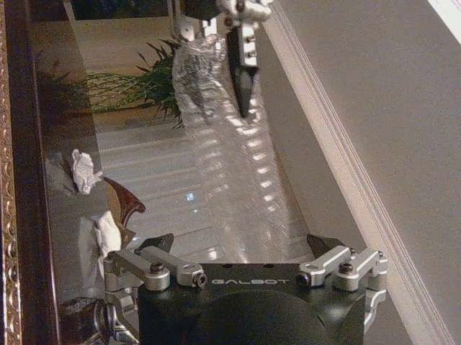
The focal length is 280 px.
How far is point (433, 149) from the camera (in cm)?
164.8
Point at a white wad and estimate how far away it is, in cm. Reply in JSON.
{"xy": [85, 179], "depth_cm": 41.5}
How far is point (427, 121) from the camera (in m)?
1.650
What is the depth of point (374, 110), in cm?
198.3
